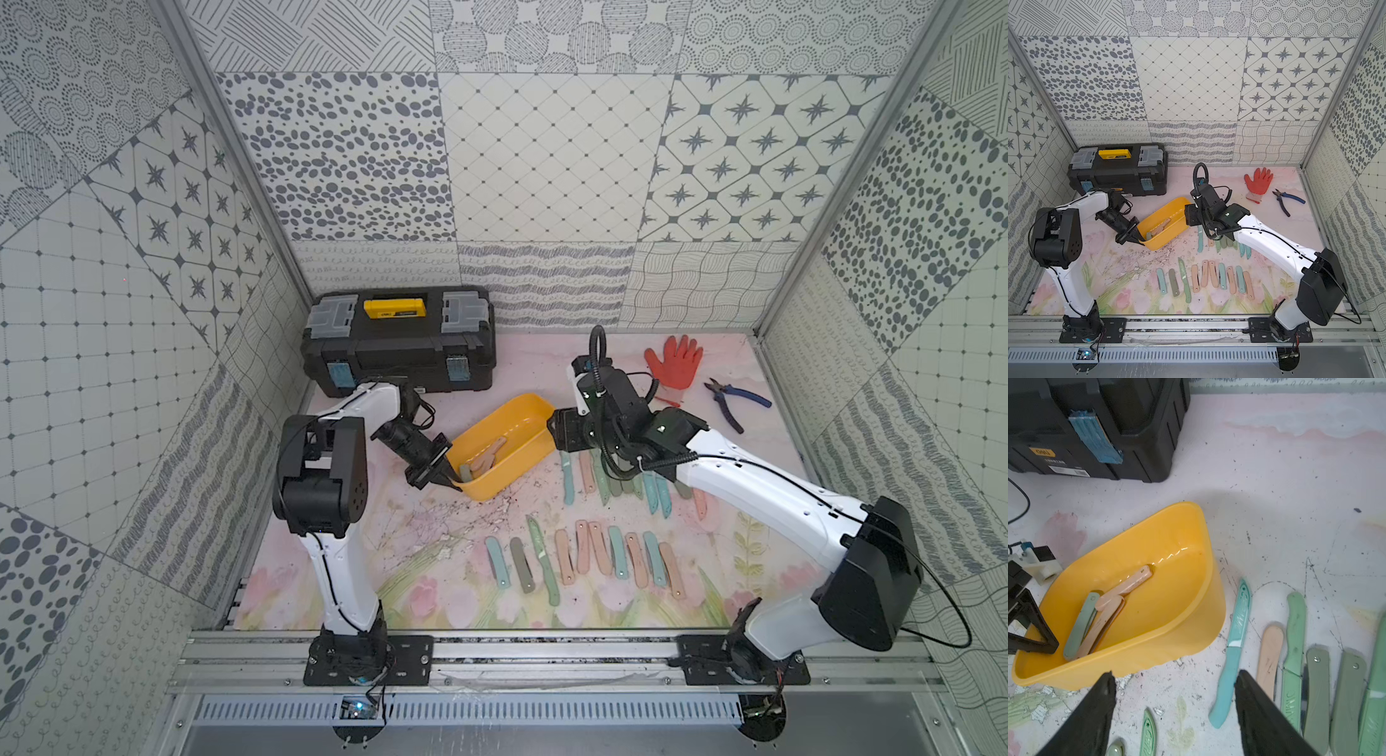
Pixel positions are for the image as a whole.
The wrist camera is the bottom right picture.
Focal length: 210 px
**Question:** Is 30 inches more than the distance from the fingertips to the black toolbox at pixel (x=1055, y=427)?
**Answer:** yes

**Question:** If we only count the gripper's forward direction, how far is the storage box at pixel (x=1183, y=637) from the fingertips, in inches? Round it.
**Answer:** 3 inches

